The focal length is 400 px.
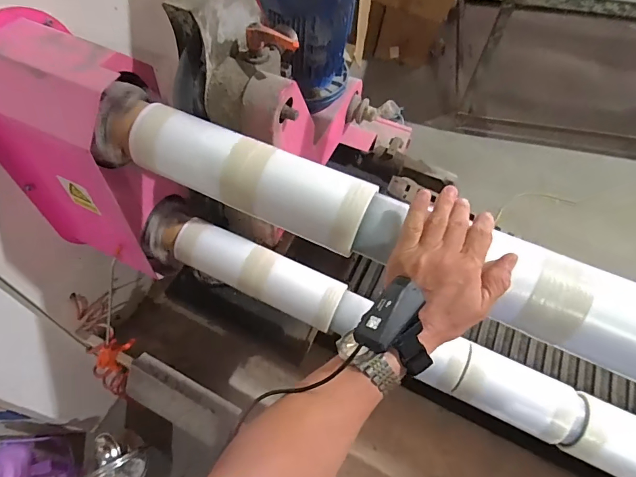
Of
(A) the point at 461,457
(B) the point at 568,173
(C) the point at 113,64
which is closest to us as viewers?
(C) the point at 113,64

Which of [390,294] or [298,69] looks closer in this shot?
[390,294]

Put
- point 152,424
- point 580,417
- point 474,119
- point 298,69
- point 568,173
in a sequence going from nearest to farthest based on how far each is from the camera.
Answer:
point 580,417
point 298,69
point 152,424
point 568,173
point 474,119

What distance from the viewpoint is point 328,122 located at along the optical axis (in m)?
0.798

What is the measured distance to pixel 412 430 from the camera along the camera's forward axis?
100.5 cm

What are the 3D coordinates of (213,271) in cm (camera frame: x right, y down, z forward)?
(-19.1, 5.9, 70.5)

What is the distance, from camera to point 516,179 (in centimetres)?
182.0

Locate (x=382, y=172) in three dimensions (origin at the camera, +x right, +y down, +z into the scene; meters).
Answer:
(0.160, -0.167, 1.037)

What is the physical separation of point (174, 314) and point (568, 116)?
87.34 inches

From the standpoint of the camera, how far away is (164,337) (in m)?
1.102

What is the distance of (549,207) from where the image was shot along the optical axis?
1794mm

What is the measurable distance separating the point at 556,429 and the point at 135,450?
844 millimetres

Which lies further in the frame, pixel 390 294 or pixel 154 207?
pixel 154 207

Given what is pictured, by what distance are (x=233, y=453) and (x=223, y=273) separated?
0.397m

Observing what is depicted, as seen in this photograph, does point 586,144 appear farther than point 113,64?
Yes

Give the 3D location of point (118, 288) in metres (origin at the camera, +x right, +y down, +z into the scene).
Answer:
(-0.527, 0.131, 1.002)

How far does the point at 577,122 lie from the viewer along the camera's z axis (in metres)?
2.227

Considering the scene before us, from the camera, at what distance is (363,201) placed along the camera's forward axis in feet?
1.462

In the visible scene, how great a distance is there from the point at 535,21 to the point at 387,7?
74.9cm

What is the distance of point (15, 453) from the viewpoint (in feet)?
2.843

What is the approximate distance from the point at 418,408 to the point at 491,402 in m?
0.446

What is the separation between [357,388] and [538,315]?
203 millimetres

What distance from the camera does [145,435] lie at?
3.948ft
